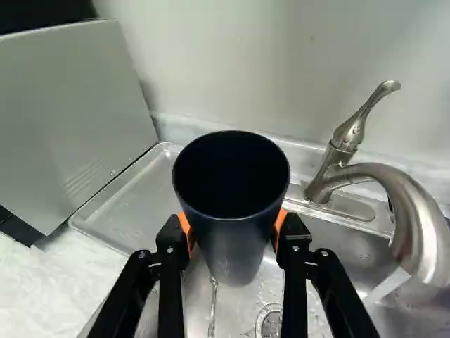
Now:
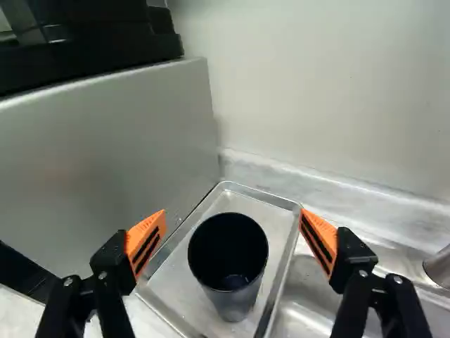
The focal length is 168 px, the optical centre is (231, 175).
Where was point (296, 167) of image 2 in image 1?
[219, 124]
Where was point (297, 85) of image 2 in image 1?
[204, 48]
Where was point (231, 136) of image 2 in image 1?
[164, 100]
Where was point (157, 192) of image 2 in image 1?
[82, 141]
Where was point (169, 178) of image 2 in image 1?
[94, 130]
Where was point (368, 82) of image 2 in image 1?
[253, 45]
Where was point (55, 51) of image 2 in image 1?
out of view
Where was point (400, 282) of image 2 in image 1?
on the gripper
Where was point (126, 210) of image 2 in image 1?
[51, 152]
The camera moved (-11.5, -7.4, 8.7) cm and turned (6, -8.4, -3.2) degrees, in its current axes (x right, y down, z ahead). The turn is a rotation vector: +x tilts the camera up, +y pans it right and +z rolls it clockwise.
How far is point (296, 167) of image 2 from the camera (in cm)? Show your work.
Same point in image 1: (219, 124)
Lens distortion: small
Without the rotation = (219, 124) rotated by (-6, 8.4, 3.2) degrees = (246, 143)
Shift in x = 246 − 296 = -50 px
Pixels from centre = 246 − 231 = 15 px
Depth = (focal length × move right − pixels from centre × move ahead) / shift = (168 × (-11.5) − 15 × 8.7) / (-50) = (-1932 − 130.5) / (-50) = -2062.5 / (-50) = 41.2 cm
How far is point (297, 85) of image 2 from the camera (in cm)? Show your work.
Same point in image 1: (204, 48)
Lens distortion: small
Without the rotation = (204, 48) rotated by (-6, 8.4, 3.2) degrees = (236, 74)
Shift in x = 236 − 297 = -61 px
Pixels from centre = 236 − 231 = 5 px
Depth = (focal length × move right − pixels from centre × move ahead) / shift = (168 × (-11.5) − 5 × 8.7) / (-61) = (-1932 − 43.5) / (-61) = -1975.5 / (-61) = 32.4 cm
